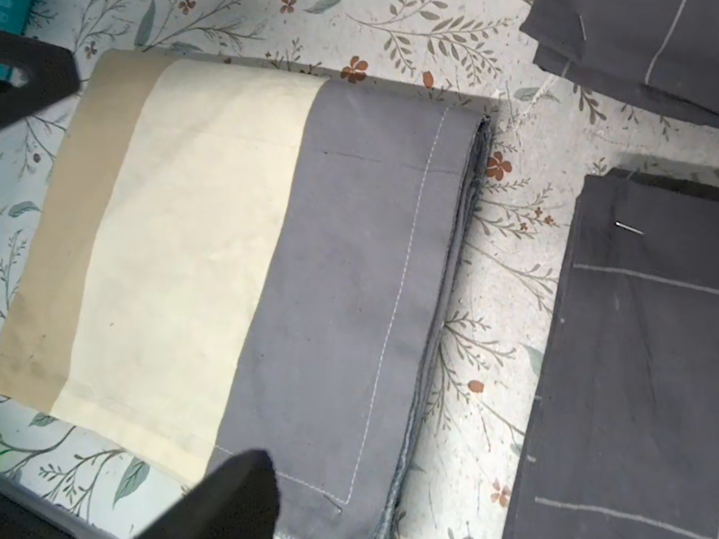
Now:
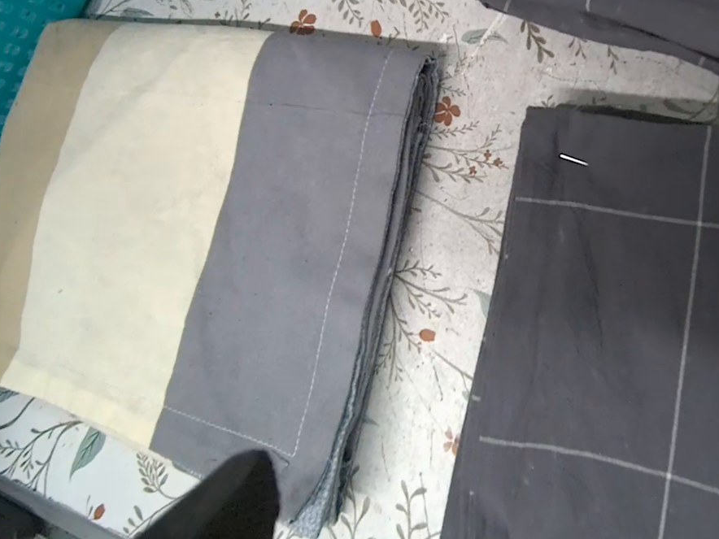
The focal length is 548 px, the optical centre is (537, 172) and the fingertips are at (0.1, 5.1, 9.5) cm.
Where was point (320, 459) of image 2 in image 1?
[375, 509]
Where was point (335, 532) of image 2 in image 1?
out of view
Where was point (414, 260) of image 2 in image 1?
[463, 311]
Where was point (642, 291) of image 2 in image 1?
[696, 361]
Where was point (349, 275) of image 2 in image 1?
[404, 327]
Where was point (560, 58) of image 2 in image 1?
[612, 122]
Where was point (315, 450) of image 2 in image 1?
[369, 500]
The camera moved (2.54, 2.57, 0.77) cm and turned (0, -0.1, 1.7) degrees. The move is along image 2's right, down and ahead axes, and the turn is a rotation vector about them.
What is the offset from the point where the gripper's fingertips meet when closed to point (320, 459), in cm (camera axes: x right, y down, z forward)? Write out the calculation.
Match in image 1: (375, 509)
Lens distortion: small
Corrected for the turn = (375, 509) rotated by (0, 0.1, -1.7) degrees = (386, 513)
Shift in x = 386 - 320 = 66 px
Pixels from centre = 386 - 537 = -151 px
Depth = (focal length * move right - pixels from centre * move ahead) / shift = (548 * 2.54 - (-151) * 0.77) / 66 = (1391.92 - (-116.27)) / 66 = 1508.19 / 66 = 22.9 cm
Right of the camera ~ -9.0 cm
Down from the camera ~ 11.2 cm
Offset = (right, down, depth) - fingertips = (-9.0, 11.2, 22.9) - (0.1, 5.1, 9.5) = (-9.1, 6.1, 13.4) cm
Is that point where the fingertips would close? no
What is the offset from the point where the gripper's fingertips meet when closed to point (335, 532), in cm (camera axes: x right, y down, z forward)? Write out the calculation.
Match in image 1: out of view, so can't triangulate
Depth by eye ~ 25.7 cm
Right of the camera ~ -9.5 cm
Down from the camera ~ 15.8 cm
Offset = (right, down, depth) - fingertips = (-9.5, 15.8, 25.7) - (0.1, 5.1, 9.5) = (-9.6, 10.7, 16.2) cm
Is that point where the fingertips would close? no
